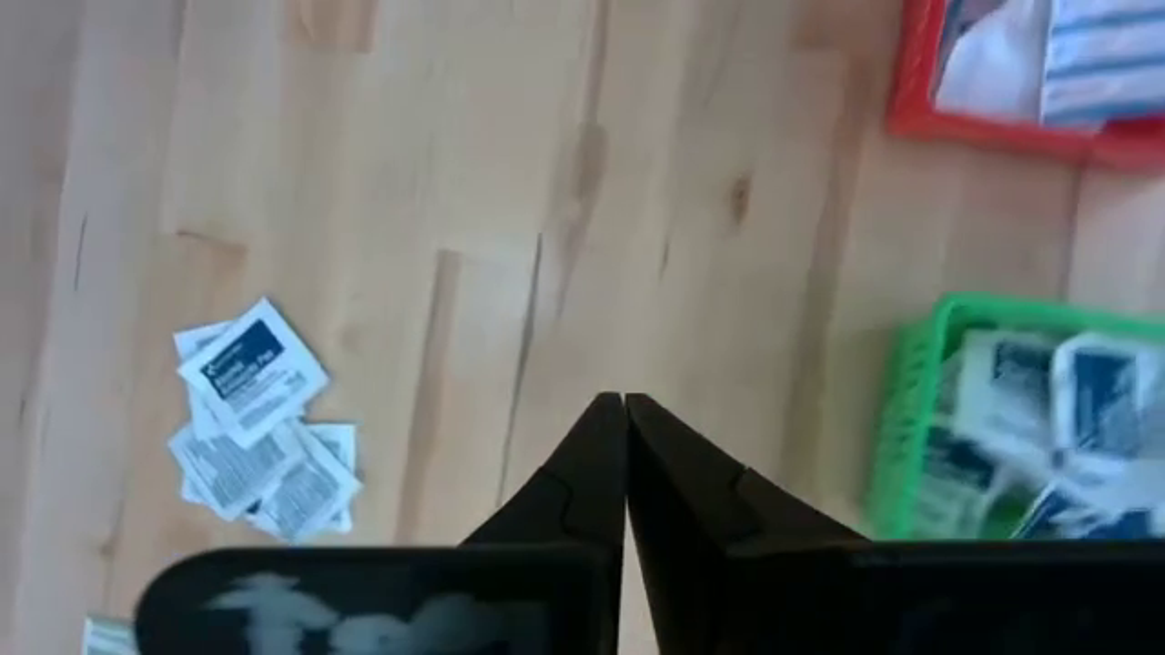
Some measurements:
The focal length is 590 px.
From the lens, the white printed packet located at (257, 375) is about 0.266 m away.
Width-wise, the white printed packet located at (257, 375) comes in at 0.052 m.
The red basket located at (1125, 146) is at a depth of 0.226 m.
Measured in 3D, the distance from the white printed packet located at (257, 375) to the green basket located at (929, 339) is 0.276 m.
